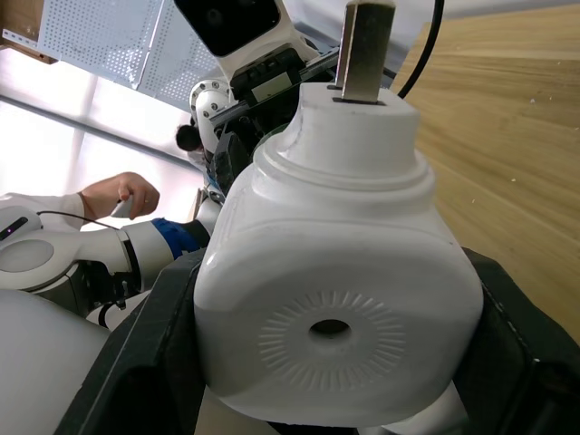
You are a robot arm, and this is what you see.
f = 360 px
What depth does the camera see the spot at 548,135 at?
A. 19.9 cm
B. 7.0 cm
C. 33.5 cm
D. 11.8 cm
C

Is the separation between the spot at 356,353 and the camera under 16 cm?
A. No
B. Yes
B

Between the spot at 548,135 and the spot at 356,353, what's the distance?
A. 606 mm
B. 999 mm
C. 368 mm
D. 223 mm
C

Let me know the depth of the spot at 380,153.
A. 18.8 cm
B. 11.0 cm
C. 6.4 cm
C

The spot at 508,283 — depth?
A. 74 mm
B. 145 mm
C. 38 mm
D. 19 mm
A

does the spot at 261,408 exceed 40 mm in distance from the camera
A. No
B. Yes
B

